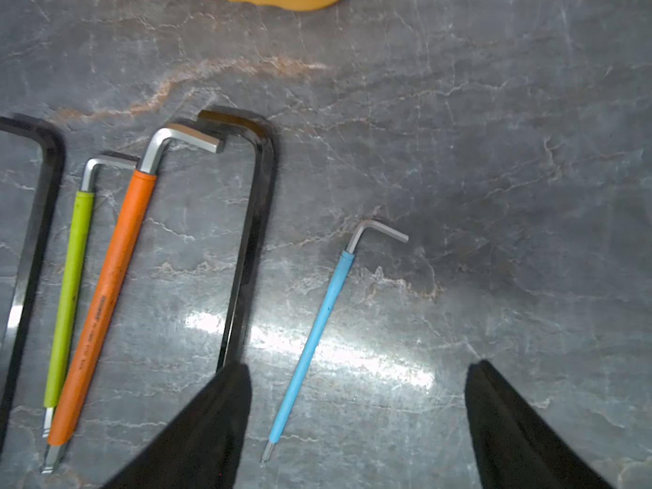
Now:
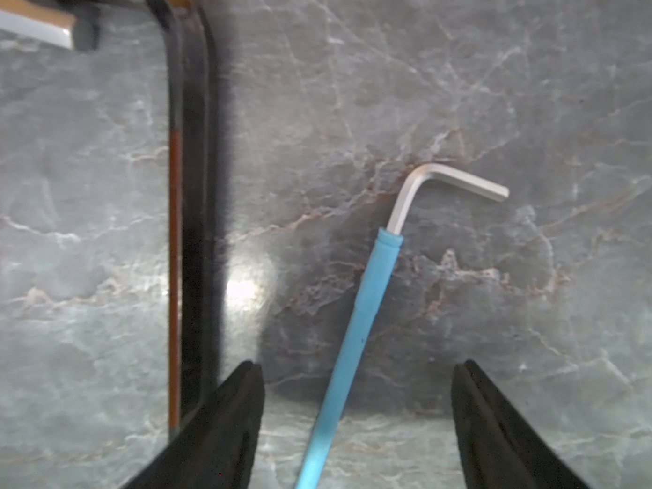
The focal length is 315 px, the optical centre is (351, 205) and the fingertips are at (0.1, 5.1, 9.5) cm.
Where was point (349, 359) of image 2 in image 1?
[321, 322]
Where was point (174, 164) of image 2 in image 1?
[249, 207]
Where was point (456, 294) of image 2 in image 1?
[382, 291]
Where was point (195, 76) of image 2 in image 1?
[266, 168]
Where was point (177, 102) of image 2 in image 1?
[257, 179]
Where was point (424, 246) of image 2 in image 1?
[366, 262]
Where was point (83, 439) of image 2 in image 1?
[169, 354]
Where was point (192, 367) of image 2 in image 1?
[238, 317]
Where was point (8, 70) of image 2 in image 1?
[182, 157]
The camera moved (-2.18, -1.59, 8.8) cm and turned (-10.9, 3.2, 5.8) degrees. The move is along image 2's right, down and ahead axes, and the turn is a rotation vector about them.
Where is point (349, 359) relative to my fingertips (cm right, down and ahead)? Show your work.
In image 1: (321, 322)
Lens distortion: small
With the camera's turn undone = (321, 322) rotated by (10.9, -3.2, -5.8) degrees = (314, 261)
Disparity in y = 261 − 359 = -98 px
Pixels from centre = 261 − 205 = 56 px
Depth = (focal length × move down − pixels from centre × move ahead) ÷ disparity = (315 × (-1.59) − 56 × 8.8) ÷ (-98) = (-500.85 − 492.8) ÷ (-98) = -993.65 ÷ (-98) = 10.1 cm
Right of the camera ≈ -0.1 cm
Down from the camera ≈ 4.6 cm
Offset = (right, down, depth) − fingertips = (-0.1, 4.6, 10.1) − (0.1, 5.1, 9.5) = (-0.2, -0.5, 0.6) cm
Is that point where the fingertips would close? maybe
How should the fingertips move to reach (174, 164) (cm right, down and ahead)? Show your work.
In image 1: (249, 207)
Lens distortion: small
With the camera's turn undone = (249, 207) rotated by (10.9, -3.2, -5.8) degrees = (225, 158)
Disparity in x = 225 − 174 = 51 px
Pixels from centre = 225 − 351 = -126 px
Depth = (focal length × move right − pixels from centre × move ahead) ÷ disparity = (315 × (-2.18) − (-126) × 8.8) ÷ 51 = (-686.7 − (-1108.8)) ÷ 51 = 422.1 ÷ 51 = 8.3 cm
Right of the camera = (x − centre x) × depth ÷ focal length = (174 − 351) × 8.3 ÷ 315 = -4.7 cm
Down from the camera = (y − centre y) × depth ÷ focal length = (164 − 205) × 8.3 ÷ 315 = -1.1 cm
Offset = (right, down, depth) − fingertips = (-4.7, -1.1, 8.3) − (0.1, 5.1, 9.5) = (-4.8, -6.2, -1.2) cm
Is that point where the fingertips would close? no
